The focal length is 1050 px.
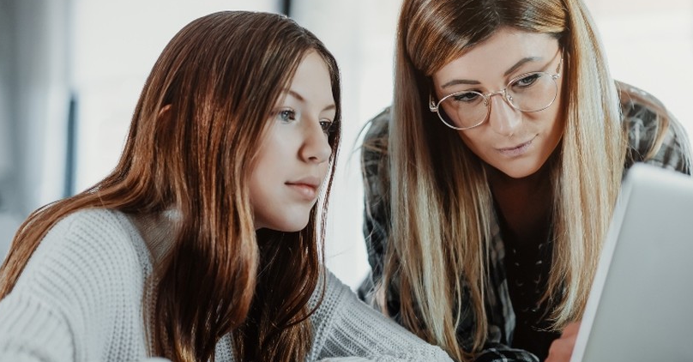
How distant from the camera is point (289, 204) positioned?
1283 millimetres

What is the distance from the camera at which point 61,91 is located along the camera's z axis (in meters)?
4.54

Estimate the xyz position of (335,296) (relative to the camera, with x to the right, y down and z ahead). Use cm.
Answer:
(-1, 16, 143)

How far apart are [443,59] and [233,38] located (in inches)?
15.1

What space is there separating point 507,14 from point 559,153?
237 millimetres

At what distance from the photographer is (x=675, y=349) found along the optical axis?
932 mm

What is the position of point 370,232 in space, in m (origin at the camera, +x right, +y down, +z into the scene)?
(0.04, 0.09, 1.75)

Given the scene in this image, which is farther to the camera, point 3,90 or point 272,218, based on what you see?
point 3,90

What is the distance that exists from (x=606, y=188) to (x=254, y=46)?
24.7 inches

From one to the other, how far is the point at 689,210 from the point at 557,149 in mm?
765

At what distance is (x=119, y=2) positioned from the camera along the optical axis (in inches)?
178

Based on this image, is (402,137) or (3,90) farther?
(3,90)

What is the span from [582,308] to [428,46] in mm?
456

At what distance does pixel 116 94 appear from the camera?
176 inches

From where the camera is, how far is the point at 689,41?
360 cm

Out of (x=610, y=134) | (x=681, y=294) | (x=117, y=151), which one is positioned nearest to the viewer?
(x=681, y=294)

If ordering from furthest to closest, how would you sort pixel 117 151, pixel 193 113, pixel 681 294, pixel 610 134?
pixel 117 151, pixel 610 134, pixel 193 113, pixel 681 294

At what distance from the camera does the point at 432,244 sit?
5.36 feet

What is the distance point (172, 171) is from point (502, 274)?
0.65 metres

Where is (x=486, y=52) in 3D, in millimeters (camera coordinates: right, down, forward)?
(202, -184, 1514)

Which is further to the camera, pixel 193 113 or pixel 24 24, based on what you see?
pixel 24 24

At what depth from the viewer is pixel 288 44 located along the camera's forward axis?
4.27 ft

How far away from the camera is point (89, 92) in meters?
4.53
